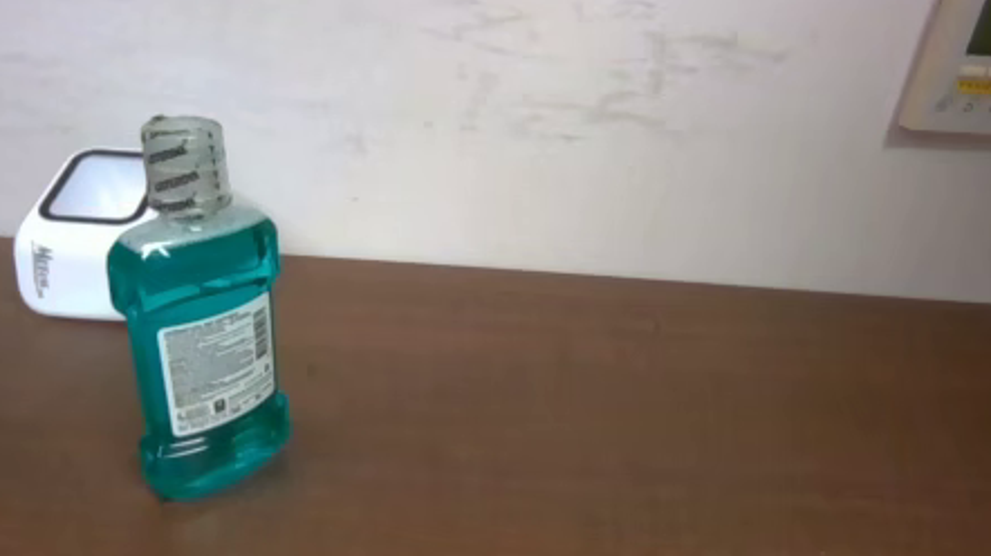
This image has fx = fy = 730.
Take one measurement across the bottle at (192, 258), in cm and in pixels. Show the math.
Actual size ≈ 17.3 cm
Endpoints: (183, 118), (209, 491)
Size in the image = √((209 − 183)² + (491 − 118)²) = 374 px
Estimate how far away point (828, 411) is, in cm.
46.3
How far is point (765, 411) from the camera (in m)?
0.458
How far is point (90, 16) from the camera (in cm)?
55.2
